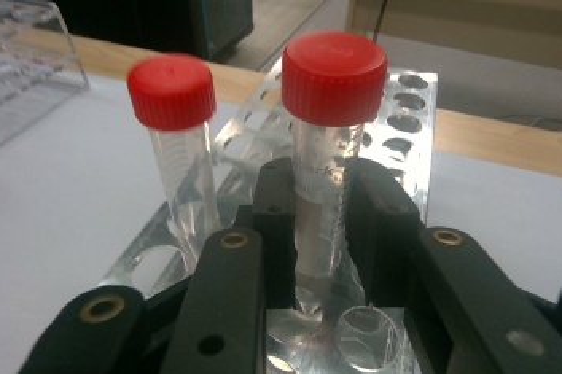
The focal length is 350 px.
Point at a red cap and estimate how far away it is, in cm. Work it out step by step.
Location: (171, 86)
Edge pixels: (131, 99), (213, 85)
Size in the image = sqrt((213 - 131)^2 + (99 - 85)^2) = 83 px
True size: about 2.0 cm
Distance = focal length * true size / size in the image = 350 * 2.0 / 83 = 8.4 cm
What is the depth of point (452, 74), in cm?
185.3
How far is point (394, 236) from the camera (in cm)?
7.5
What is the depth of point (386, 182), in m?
0.085
